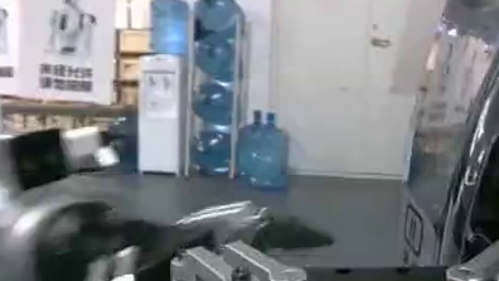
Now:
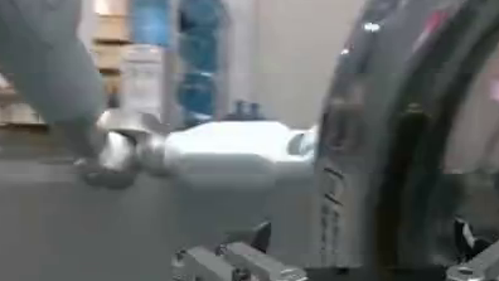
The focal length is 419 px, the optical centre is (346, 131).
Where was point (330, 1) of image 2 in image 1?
[352, 6]
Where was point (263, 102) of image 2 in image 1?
[281, 112]
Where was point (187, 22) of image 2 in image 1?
[202, 30]
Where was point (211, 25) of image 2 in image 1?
[226, 33]
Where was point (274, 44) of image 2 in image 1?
[293, 52]
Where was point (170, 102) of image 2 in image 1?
[187, 113]
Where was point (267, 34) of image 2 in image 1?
[287, 42]
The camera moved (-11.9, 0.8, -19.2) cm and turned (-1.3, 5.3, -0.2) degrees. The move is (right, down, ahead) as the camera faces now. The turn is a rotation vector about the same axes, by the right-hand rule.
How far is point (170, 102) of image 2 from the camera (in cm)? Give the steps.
Match in image 1: (187, 113)
Lens distortion: small
Corrected for the turn = (187, 113) rotated by (1.3, -5.3, 0.2) degrees = (141, 102)
Disparity in x = 141 − 170 = -29 px
Pixels from centre = 141 − 346 = -205 px
Depth = (focal length × move right − pixels from centre × move ahead) ÷ disparity = (419 × (-11.9) − (-205) × (-19.2)) ÷ (-29) = (-4986.1 − 3936) ÷ (-29) = -8922.1 ÷ (-29) = 307.7 cm
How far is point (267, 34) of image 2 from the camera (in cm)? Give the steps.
Match in image 1: (287, 42)
Lens distortion: small
Corrected for the turn = (287, 42) rotated by (1.3, -5.3, 0.2) degrees = (247, 30)
Disparity in x = 247 − 267 = -20 px
Pixels from centre = 247 − 346 = -99 px
Depth = (focal length × move right − pixels from centre × move ahead) ÷ disparity = (419 × (-11.9) − (-99) × (-19.2)) ÷ (-20) = (-4986.1 − 1900.8) ÷ (-20) = -6886.9 ÷ (-20) = 344.3 cm
